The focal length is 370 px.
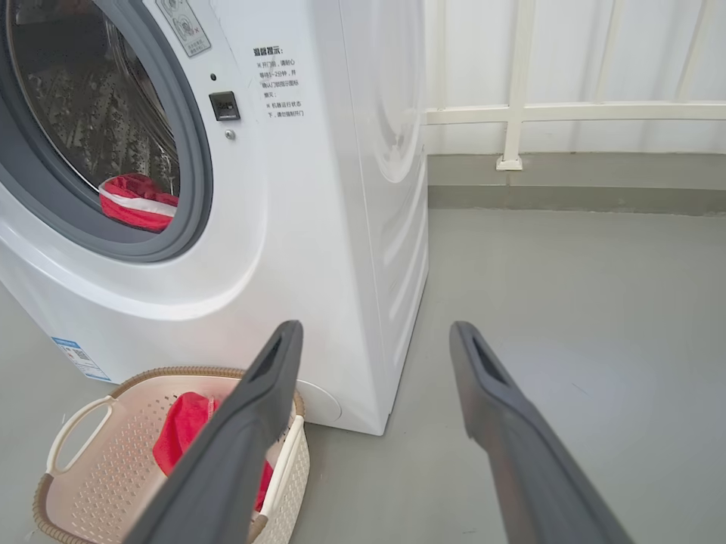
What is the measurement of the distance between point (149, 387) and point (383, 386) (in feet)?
1.114

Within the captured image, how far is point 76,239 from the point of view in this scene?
472 millimetres

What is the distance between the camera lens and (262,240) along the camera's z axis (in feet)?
1.185

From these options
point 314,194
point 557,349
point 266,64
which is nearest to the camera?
point 266,64

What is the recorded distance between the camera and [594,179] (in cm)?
104.2

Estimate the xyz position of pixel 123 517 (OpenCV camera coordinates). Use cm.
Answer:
(-33.2, 33.9, 47.5)

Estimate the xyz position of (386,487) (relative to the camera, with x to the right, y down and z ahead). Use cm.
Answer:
(3.1, 29.8, 48.5)

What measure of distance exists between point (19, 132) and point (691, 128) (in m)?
1.564

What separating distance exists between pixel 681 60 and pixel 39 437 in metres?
1.675

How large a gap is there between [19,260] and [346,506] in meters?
0.564

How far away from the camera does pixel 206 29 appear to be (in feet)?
0.926

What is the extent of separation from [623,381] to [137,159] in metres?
0.837

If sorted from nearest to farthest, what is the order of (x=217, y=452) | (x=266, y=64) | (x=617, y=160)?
(x=217, y=452) < (x=266, y=64) < (x=617, y=160)

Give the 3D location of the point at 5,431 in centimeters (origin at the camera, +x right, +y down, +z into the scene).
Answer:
(-66.3, 29.4, 64.0)

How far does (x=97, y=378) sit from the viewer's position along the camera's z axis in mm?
680

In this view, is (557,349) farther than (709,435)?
Yes

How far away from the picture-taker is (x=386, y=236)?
457 millimetres

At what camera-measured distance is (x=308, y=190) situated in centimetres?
31.5

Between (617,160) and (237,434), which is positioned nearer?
(237,434)

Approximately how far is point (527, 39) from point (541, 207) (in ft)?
1.426

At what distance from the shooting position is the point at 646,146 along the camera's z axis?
3.821ft

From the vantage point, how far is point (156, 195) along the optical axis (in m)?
0.527

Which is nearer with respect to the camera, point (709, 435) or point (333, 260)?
point (333, 260)
